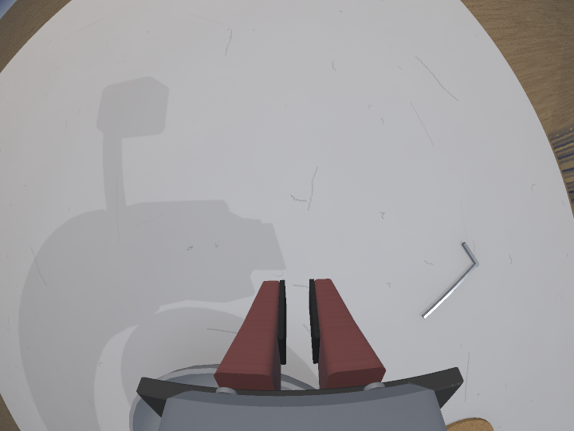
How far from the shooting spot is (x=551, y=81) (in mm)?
949

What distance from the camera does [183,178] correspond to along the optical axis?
172 millimetres

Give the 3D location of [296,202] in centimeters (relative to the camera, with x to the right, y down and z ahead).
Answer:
(0.6, -0.8, 16.5)

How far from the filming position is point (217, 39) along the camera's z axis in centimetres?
17.8

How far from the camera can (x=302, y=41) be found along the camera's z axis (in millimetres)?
171

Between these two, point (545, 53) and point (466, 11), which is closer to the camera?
point (466, 11)

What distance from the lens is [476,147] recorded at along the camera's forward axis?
156 mm

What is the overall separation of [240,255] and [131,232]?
8.3cm

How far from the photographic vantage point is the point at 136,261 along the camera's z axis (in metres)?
0.172

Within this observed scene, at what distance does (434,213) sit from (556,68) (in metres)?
2.057

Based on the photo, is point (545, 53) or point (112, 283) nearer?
point (112, 283)

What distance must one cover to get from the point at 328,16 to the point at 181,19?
12.6cm

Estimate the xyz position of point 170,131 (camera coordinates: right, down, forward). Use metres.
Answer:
(-0.083, -0.060, 0.175)

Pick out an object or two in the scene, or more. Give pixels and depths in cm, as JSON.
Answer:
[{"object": "hex key", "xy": [456, 283], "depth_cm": 15.0}]

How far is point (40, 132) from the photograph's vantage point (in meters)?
0.192

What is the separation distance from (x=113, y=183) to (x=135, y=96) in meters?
0.072

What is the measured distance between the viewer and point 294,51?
17.1 centimetres

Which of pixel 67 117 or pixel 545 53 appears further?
pixel 545 53
